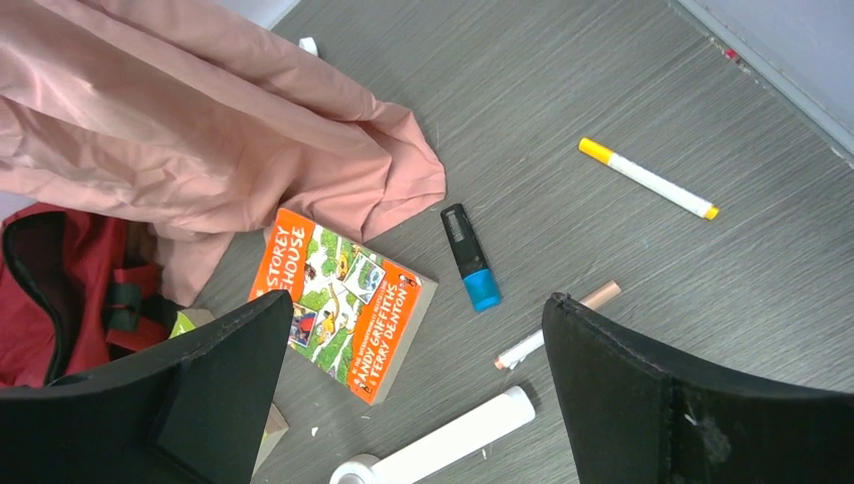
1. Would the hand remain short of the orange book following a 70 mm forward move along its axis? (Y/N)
Y
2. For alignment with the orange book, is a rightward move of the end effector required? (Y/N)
N
